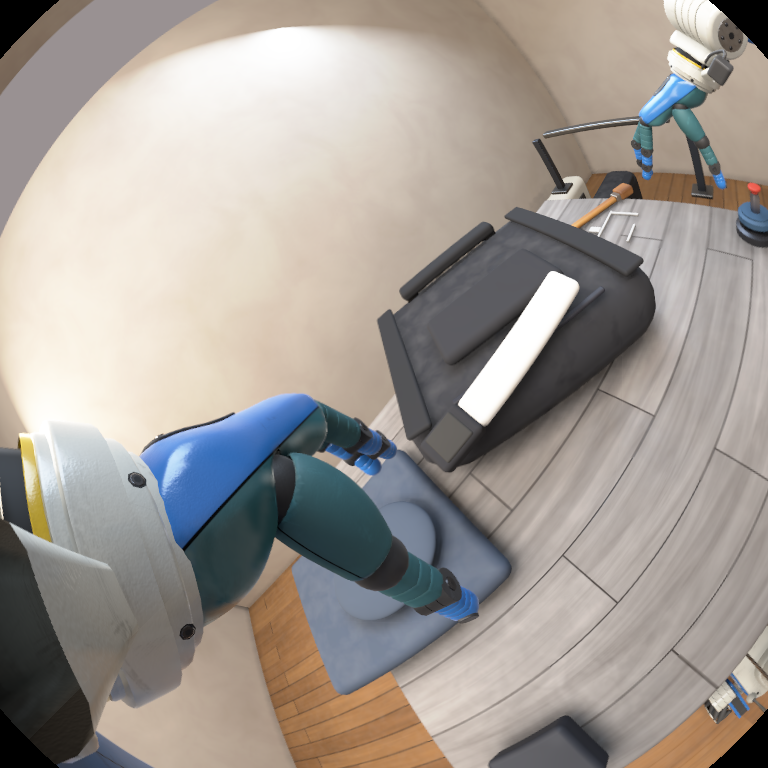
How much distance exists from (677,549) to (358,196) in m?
1.579

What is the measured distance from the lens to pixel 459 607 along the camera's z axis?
101 millimetres

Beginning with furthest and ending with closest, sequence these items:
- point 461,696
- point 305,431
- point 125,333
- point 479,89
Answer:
1. point 479,89
2. point 125,333
3. point 461,696
4. point 305,431

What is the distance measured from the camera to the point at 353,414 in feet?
5.389

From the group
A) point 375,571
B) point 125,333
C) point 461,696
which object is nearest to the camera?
point 375,571

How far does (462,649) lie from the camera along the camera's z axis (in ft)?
1.130

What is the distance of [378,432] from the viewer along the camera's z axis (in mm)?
195

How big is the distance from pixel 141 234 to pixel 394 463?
1346 millimetres

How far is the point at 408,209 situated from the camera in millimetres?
1354

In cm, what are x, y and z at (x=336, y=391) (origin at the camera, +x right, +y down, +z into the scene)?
(-24.5, 3.9, 155.0)

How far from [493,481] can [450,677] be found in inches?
14.31

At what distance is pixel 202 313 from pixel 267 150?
0.783 metres

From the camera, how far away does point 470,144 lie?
1331 mm

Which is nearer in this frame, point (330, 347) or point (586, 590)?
point (586, 590)

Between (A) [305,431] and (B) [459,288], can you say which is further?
(B) [459,288]

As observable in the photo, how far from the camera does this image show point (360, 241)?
4.340 feet

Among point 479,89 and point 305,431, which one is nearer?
point 305,431

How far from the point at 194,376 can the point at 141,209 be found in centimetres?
81.1

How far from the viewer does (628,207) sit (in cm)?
54.7

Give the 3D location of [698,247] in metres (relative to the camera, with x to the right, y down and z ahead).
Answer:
(0.690, -0.300, 0.354)

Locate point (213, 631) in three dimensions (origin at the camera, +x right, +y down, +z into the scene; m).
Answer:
(-1.240, 1.801, 1.431)

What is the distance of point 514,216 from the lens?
2.010 ft

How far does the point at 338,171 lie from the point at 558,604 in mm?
1613
